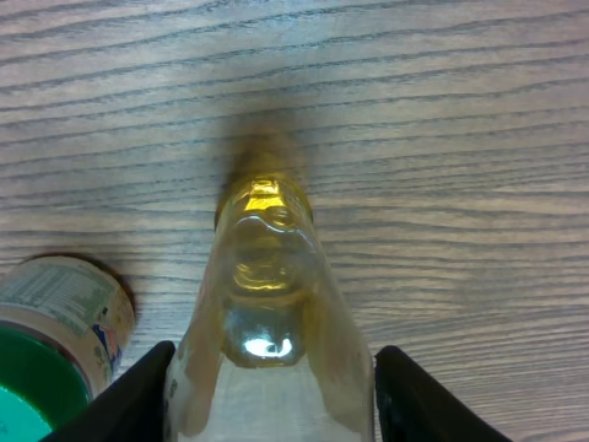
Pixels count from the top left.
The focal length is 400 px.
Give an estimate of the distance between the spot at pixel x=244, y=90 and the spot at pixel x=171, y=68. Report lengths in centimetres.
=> 3.2 centimetres.
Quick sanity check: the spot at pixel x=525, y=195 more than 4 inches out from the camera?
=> Yes.
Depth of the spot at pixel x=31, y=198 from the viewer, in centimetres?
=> 18.0 centimetres.
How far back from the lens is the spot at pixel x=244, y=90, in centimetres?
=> 17.4 centimetres.
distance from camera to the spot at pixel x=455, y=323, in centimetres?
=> 22.3 centimetres.
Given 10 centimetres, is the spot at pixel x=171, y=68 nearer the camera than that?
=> No.
